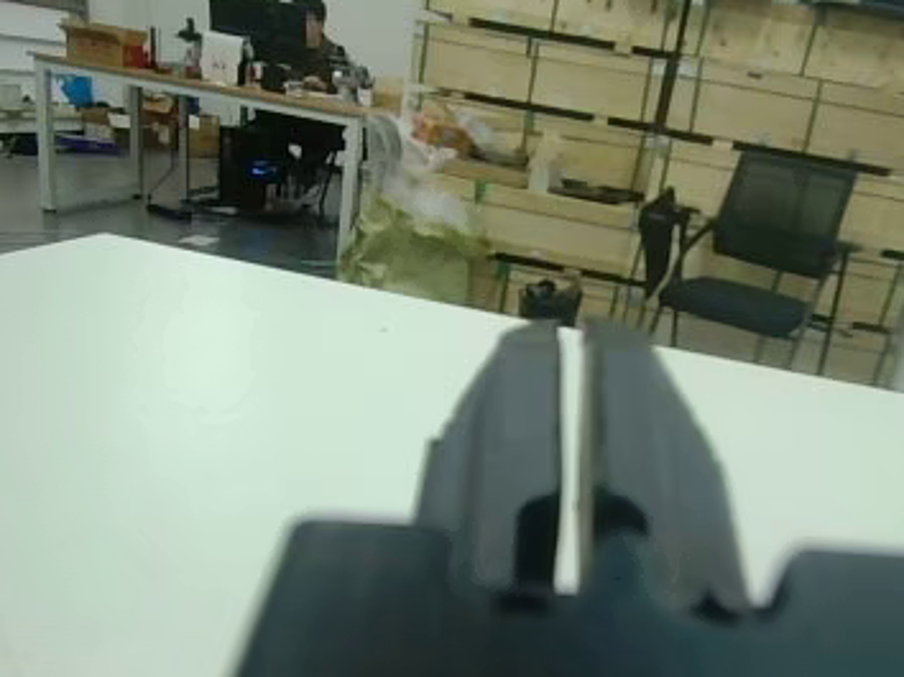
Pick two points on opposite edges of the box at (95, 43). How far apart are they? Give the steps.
Physical size ≈ 29.6 cm
Opposite edges: (67, 39), (143, 52)
Size in pixels = √((143 - 67)² + (52 - 39)²) = 77 px
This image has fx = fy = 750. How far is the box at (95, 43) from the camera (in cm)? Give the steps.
Depth = focal length · physical size / size in pixels = 750 · 29.6 / 77 = 288.3 cm
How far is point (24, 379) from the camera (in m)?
0.38
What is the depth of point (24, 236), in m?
2.72
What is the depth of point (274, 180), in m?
3.44
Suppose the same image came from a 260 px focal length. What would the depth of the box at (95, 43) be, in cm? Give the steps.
Depth = focal length · physical size / size in pixels = 260 · 29.6 / 77 = 99.9 cm
